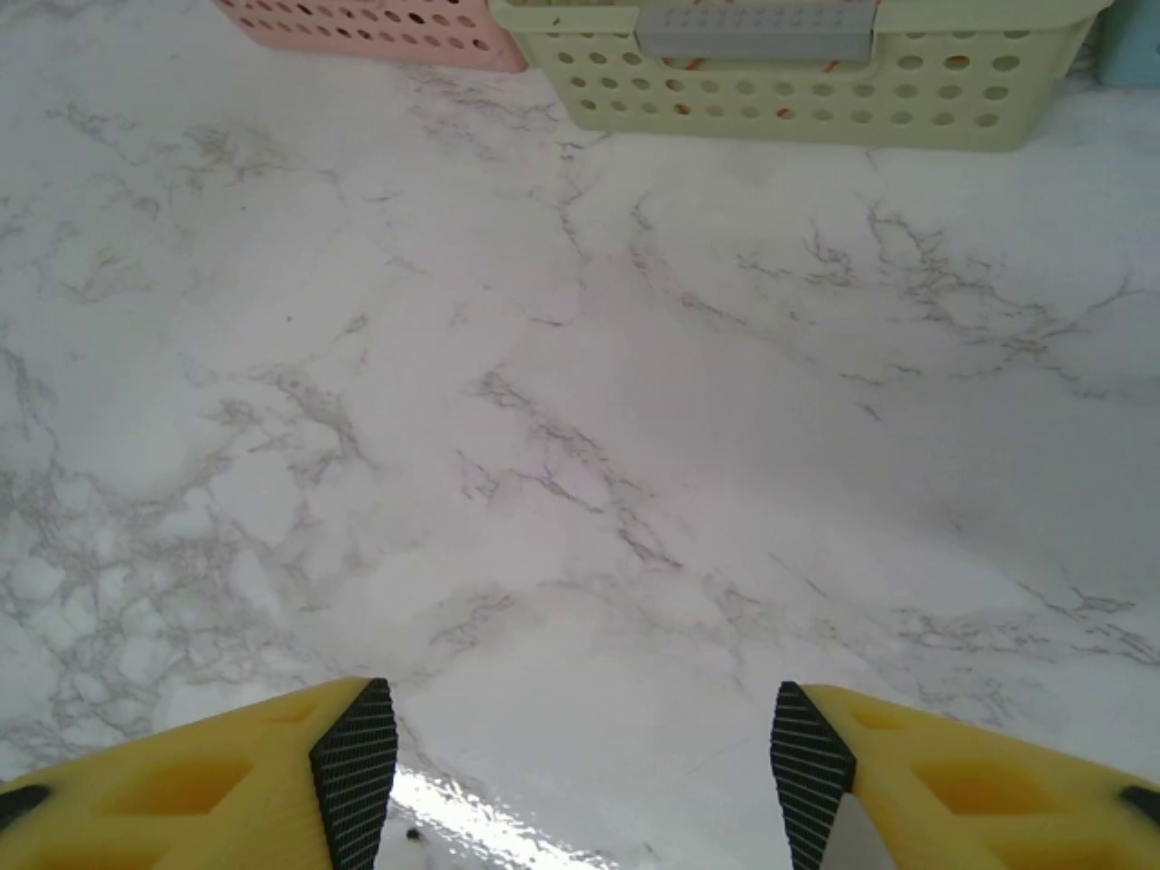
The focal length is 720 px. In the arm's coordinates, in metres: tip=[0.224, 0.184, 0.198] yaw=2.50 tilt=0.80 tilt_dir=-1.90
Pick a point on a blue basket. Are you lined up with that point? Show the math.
Blue basket: pixel (1130, 55)
Going straight down, the gripper lands at: (741, 678)
Offset right in the picture ~ 0.154 m
Offset up in the picture ~ 0.212 m
Picture right, in the arm's axes = (cos(yaw), sin(yaw)) = (cos(2.50), sin(2.50)) = (-0.801, 0.598)
Picture up, in the arm's axes = (-sin(yaw), cos(yaw)) = (-0.598, -0.801)
Move = offset right * picture right + offset up * picture up = 0.154 * (-0.801, 0.598) + 0.212 * (-0.598, -0.801) = (-0.250, -0.078) m
Goal = tip + move = (0.224, 0.184) + (-0.250, -0.078) = (-0.026, 0.106) m
Distance to move = sqrt((-0.250)**2 + (-0.078)**2) = 0.262 m
Lined up (within 0.02 m)? 0.262 >= 0.02, so no
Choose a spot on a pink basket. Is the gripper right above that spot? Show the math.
Pink basket: pixel (428, 31)
Going straight down, the gripper lands at: (741, 678)
Offset right in the picture ~ -0.126 m
Offset up in the picture ~ 0.301 m
Picture right, in the arm's axes = (cos(yaw), sin(yaw)) = (cos(2.50), sin(2.50)) = (-0.801, 0.598)
Picture up, in the arm's axes = (-sin(yaw), cos(yaw)) = (-0.598, -0.801)
Move = offset right * picture right + offset up * picture up = -0.126 * (-0.801, 0.598) + 0.301 * (-0.598, -0.801) = (-0.079, -0.316) m
Goal = tip + move = (0.224, 0.184) + (-0.079, -0.316) = (0.145, -0.132) m
Distance to move = sqrt((-0.079)**2 + (-0.316)**2) = 0.326 m
Lined up (within 0.02 m)? 0.326 >= 0.02, so no
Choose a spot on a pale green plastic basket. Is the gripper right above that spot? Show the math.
Pale green plastic basket: pixel (961, 73)
Going straight down, the gripper lands at: (741, 678)
Offset right in the picture ~ 0.093 m
Offset up in the picture ~ 0.195 m
Picture right, in the arm's axes = (cos(yaw), sin(yaw)) = (cos(2.50), sin(2.50)) = (-0.801, 0.598)
Picture up, in the arm's axes = (-sin(yaw), cos(yaw)) = (-0.598, -0.801)
Move = offset right * picture right + offset up * picture up = 0.093 * (-0.801, 0.598) + 0.195 * (-0.598, -0.801) = (-0.191, -0.101) m
Goal = tip + move = (0.224, 0.184) + (-0.191, -0.101) = (0.033, 0.083) m
Distance to move = sqrt((-0.191)**2 + (-0.101)**2) = 0.216 m
Lined up (within 0.02 m)? 0.216 >= 0.02, so no
